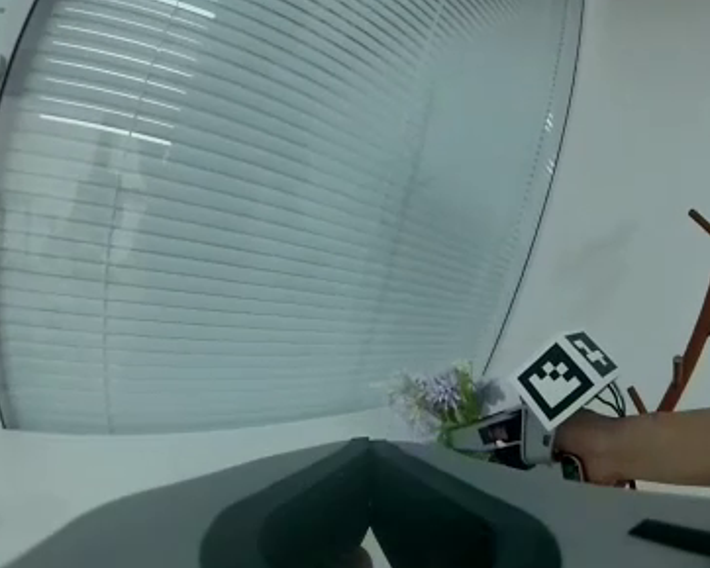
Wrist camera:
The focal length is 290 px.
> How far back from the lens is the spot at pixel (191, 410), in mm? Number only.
408
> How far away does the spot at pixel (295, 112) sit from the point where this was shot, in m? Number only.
0.368
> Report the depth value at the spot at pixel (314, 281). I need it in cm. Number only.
46.0
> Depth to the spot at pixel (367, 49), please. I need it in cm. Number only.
38.4
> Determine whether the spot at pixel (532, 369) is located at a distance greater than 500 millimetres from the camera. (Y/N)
N
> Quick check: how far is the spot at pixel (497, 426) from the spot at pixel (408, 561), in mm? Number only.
238
